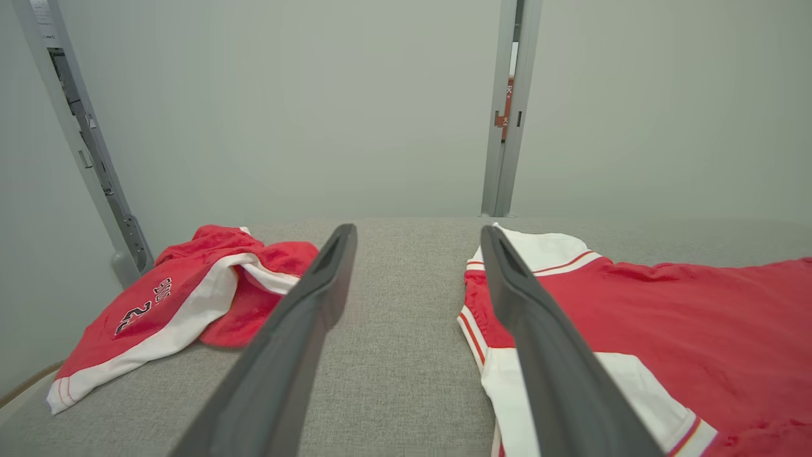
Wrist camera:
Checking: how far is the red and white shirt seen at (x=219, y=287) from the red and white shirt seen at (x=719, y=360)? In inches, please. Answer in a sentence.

From the red and white shirt seen at (x=219, y=287) to the red and white shirt seen at (x=719, y=360) it is 16.3in.

